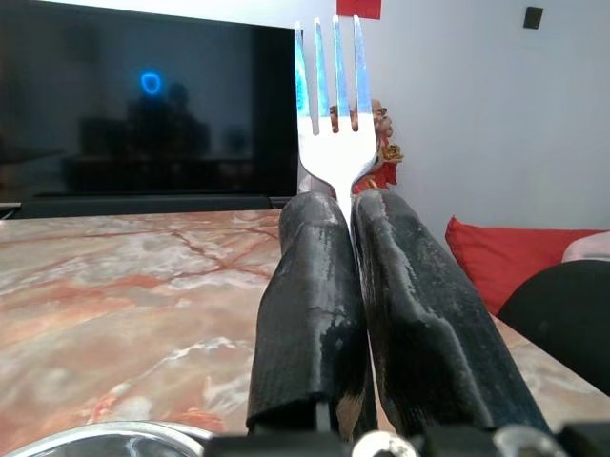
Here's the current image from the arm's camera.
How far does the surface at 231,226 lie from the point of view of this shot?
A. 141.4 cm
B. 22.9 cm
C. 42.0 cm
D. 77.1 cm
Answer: D.
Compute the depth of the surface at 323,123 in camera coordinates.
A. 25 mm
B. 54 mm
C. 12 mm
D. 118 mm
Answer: D.
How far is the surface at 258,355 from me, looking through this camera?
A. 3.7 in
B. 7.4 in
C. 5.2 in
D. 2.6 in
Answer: D.
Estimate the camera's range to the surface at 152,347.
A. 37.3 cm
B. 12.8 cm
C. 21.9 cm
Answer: A.
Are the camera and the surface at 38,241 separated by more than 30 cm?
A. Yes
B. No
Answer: A.
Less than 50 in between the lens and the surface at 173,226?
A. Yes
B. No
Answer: A.
